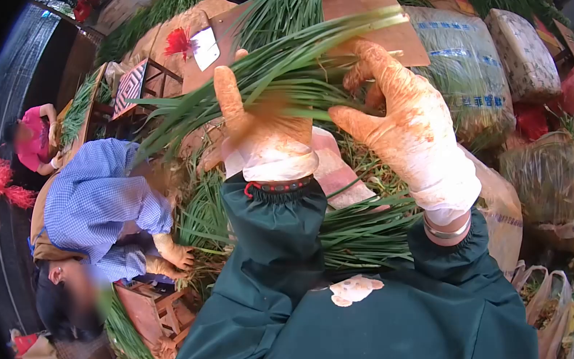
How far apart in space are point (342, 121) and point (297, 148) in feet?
0.16

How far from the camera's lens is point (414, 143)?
0.14 m

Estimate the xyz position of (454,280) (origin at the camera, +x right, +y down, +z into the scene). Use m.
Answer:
(0.195, 0.118, 0.186)

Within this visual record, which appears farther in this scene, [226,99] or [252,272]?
[252,272]

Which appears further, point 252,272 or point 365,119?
point 252,272

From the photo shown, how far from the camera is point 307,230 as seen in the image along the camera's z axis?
206 millimetres

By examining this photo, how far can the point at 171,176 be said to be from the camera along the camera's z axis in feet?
3.40

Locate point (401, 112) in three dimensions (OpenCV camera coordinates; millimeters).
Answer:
(78, -48, 135)

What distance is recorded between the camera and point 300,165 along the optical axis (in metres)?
0.20

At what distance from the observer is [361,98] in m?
0.19

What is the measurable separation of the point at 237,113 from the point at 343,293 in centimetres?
22.5

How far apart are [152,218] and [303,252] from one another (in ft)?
1.85

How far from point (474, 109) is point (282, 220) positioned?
2.560 ft

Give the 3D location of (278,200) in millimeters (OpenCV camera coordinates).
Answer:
(-8, 19, 209)

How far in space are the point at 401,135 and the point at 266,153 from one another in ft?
0.37

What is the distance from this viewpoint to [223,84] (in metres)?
0.17

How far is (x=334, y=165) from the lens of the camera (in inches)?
15.80

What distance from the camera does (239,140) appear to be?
19.2 centimetres

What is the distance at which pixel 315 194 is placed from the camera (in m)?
0.23

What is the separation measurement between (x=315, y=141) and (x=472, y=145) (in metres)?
0.66
